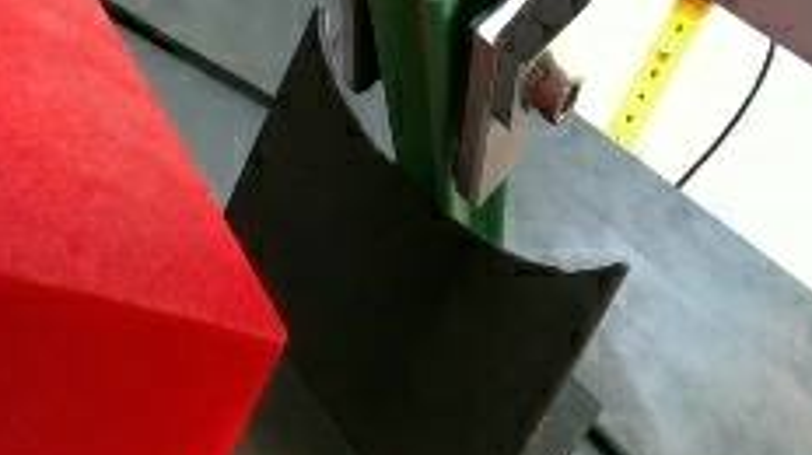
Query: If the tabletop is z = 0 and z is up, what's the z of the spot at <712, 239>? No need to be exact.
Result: It's 130 millimetres up.
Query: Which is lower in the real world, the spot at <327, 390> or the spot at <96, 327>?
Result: It's the spot at <327, 390>.
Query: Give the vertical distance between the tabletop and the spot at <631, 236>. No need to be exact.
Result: Its height is 98 millimetres.
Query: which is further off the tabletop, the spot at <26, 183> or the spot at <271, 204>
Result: The spot at <26, 183> is higher.
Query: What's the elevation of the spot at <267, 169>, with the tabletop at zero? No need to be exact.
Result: It's 30 millimetres up.
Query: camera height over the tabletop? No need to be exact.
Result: It's 72 millimetres up.
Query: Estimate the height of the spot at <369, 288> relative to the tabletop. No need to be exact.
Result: Its height is 30 millimetres.
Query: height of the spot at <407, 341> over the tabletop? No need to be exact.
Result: Its height is 29 millimetres.
